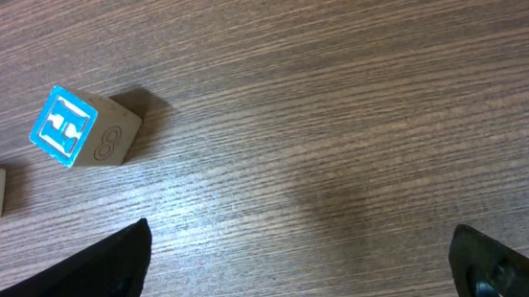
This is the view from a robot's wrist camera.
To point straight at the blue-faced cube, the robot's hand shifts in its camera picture up.
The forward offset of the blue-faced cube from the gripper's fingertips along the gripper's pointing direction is 5.6 cm.
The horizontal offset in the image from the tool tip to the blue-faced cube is 9.9 cm to the left.
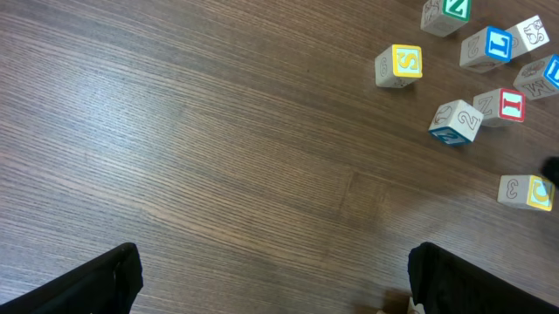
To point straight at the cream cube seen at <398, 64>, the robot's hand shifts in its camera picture up.
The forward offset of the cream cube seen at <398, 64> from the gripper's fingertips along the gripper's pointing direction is 19.4 cm.
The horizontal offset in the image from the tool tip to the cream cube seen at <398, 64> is 10.6 cm to the right.
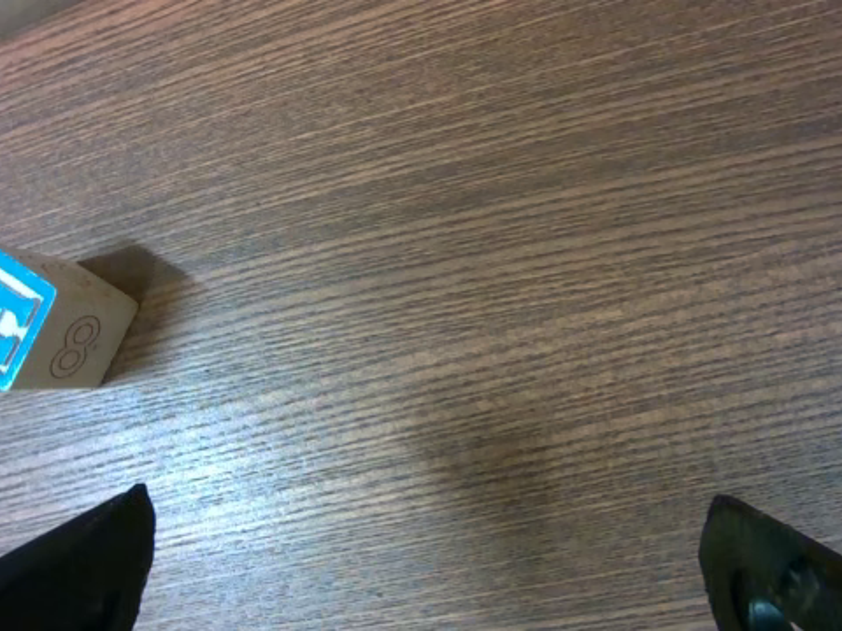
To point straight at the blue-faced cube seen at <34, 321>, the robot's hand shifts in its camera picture up.
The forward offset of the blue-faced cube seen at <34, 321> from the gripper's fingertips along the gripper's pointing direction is 5.5 cm.
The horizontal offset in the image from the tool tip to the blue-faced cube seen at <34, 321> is 9.9 cm to the left.
